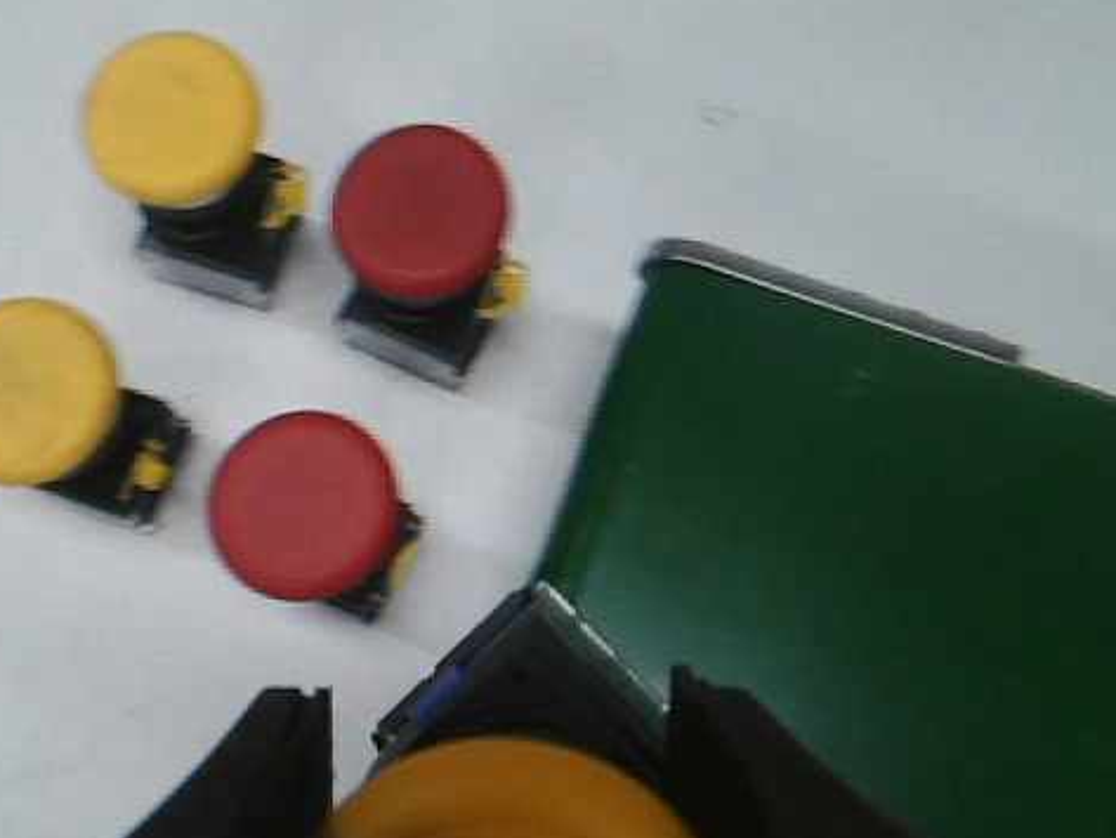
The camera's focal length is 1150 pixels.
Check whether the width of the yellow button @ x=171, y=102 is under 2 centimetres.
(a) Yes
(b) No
b
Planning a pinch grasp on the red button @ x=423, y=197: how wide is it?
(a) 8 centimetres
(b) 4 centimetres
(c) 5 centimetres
b
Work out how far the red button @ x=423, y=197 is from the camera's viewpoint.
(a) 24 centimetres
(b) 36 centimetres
a
